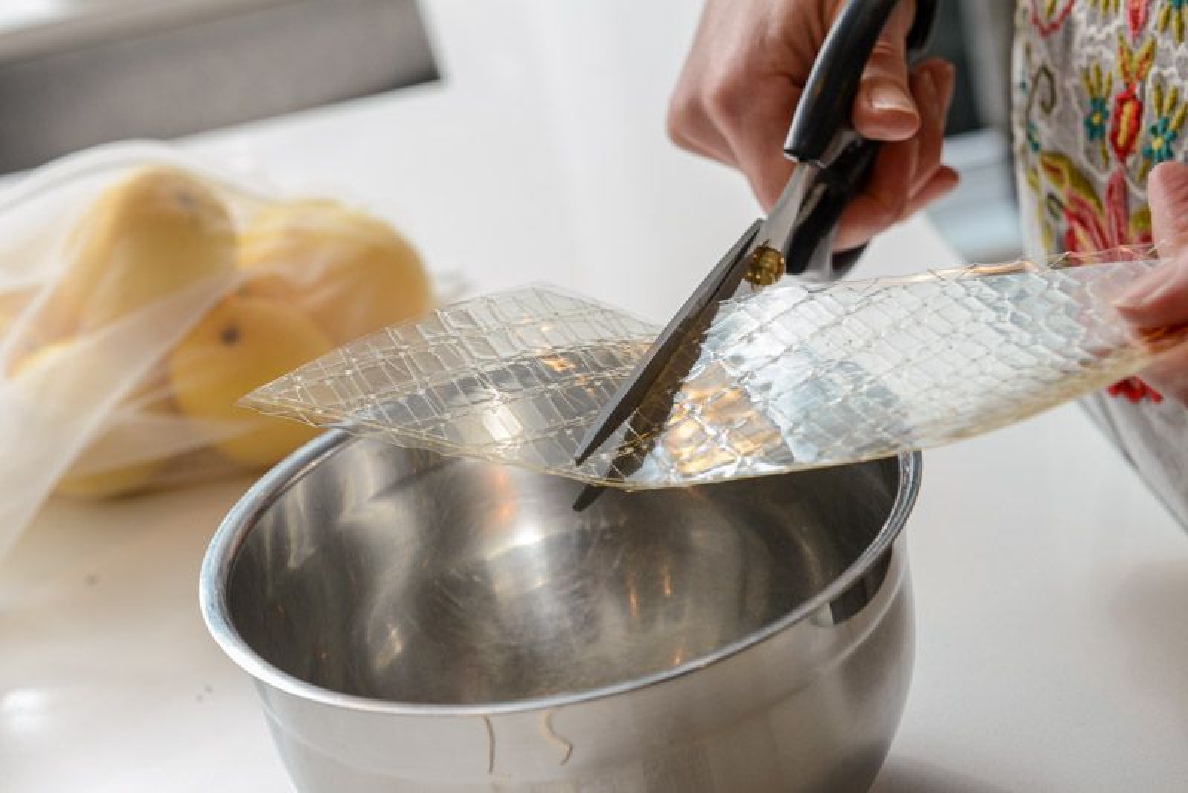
**Question:** narrower than 3 cm, the metal scissor blade at <670, 345>?
**Answer:** Yes.

**Question:** The metal scissor blade at <670, 345> — real length? I need it in centimetres.
**Answer:** Roughly 8.9 cm.

**Question:** Between the metal scissor blade at <670, 345> and the bowl rim at <354, 703>, how far is it? I need it in centimetres.
**Answer:** Roughly 15.8 cm.

**Question:** Which of the metal scissor blade at <670, 345> and the bowl rim at <354, 703> is at the greater distance from the camera?
**Answer:** The metal scissor blade.

**Question:** length the bowl rim at <354, 703> please
I need it in centimetres.
**Answer:** Roughly 18.7 cm.

